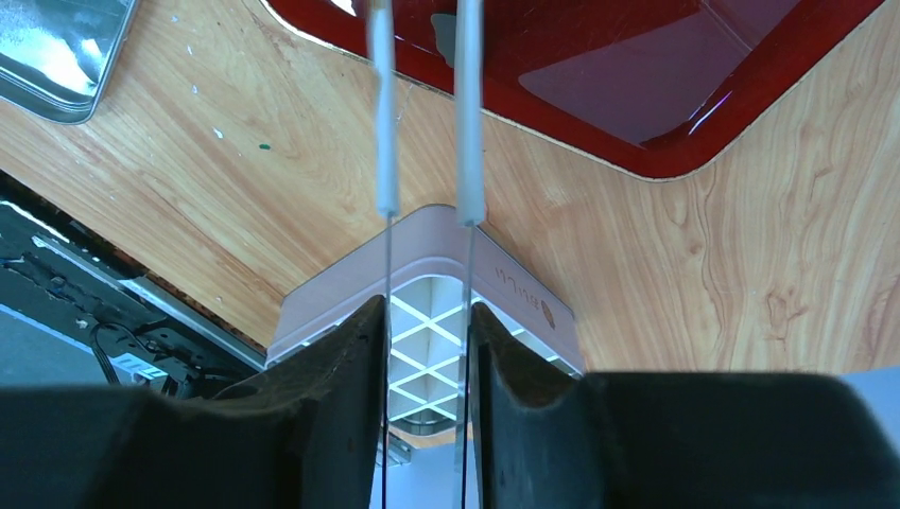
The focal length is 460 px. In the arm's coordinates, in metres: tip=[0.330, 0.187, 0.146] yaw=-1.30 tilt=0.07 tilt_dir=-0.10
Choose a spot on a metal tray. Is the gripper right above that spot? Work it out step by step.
Metal tray: pixel (61, 34)
Spot straight below the gripper: (428, 106)
Error right in the image ≈ -0.169 m
Error up in the image ≈ 0.041 m
Image right, in the arm's axes = (cos(yaw), sin(yaw)) = (cos(-1.30), sin(-1.30)) = (0.267, -0.964)
Image up, in the arm's axes = (-sin(yaw), cos(yaw)) = (0.964, 0.267)
Move = error right · image right + error up · image up = -0.169 · (0.267, -0.964) + 0.041 · (0.964, 0.267) = (-0.006, 0.174) m
Target = tip + move = (0.330, 0.187) + (-0.006, 0.174) = (0.324, 0.361) m
Length of the move = √((-0.006)² + 0.174²) = 0.174 m
Lined up (within 0.02 m)? 0.174 ≥ 0.02, so no
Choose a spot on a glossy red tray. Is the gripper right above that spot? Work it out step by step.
Glossy red tray: pixel (642, 79)
Spot straight below the gripper: (428, 106)
Error right in the image ≈ 0.107 m
Error up in the image ≈ 0.016 m
Image right, in the arm's axes = (cos(yaw), sin(yaw)) = (cos(-1.30), sin(-1.30)) = (0.267, -0.964)
Image up, in the arm's axes = (-sin(yaw), cos(yaw)) = (0.964, 0.267)
Move = error right · image right + error up · image up = 0.107 · (0.267, -0.964) + 0.016 · (0.964, 0.267) = (0.044, -0.099) m
Target = tip + move = (0.330, 0.187) + (0.044, -0.099) = (0.374, 0.088) m
Length of the move = √(0.044² + (-0.099)²) = 0.108 m
Lined up (within 0.02 m)? 0.108 ≥ 0.02, so no
